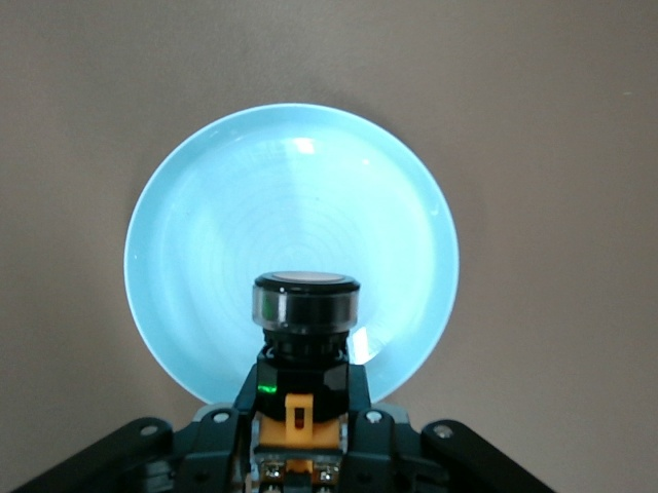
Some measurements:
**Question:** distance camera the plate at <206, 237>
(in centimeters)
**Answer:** 22.9

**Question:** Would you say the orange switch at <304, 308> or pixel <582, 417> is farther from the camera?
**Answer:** pixel <582, 417>

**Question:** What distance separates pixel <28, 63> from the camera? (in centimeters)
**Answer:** 20.6

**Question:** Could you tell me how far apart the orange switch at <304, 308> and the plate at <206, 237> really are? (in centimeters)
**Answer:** 12.8

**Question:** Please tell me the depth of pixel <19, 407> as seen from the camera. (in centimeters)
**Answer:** 24.3

